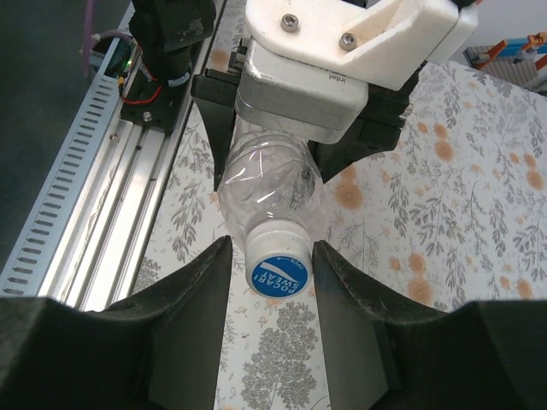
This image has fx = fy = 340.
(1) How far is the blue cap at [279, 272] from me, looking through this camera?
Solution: ~14.3 centimetres
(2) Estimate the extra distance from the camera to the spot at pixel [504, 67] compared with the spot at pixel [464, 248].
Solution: ~23.1 centimetres
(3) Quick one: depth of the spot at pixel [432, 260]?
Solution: ~50.5 centimetres
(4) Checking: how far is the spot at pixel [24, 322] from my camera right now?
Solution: ~3.3 centimetres
